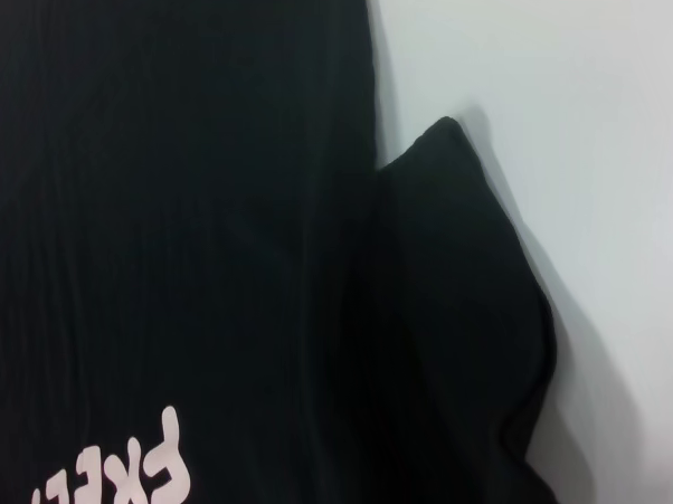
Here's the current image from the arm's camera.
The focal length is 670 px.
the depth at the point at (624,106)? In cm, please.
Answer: ~19.7 centimetres.
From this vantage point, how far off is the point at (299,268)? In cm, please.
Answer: ~28.3 centimetres.
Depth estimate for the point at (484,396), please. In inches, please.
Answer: ~8.4 inches.
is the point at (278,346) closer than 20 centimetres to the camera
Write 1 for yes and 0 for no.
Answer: 0
